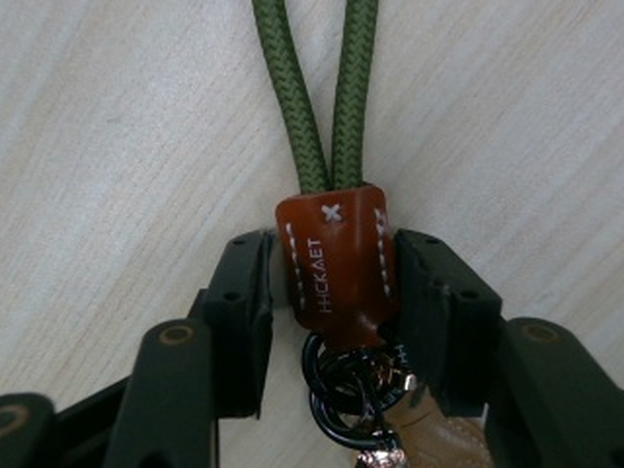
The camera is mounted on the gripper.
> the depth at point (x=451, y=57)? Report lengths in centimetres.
Around 9.8 cm
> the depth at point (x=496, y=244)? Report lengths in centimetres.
Around 10.9 cm
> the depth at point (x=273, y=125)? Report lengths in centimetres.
Around 10.0 cm
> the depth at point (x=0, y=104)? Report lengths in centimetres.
Around 9.7 cm
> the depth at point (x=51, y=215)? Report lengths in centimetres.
Around 10.3 cm
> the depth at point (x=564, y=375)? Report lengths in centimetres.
Around 6.0 cm
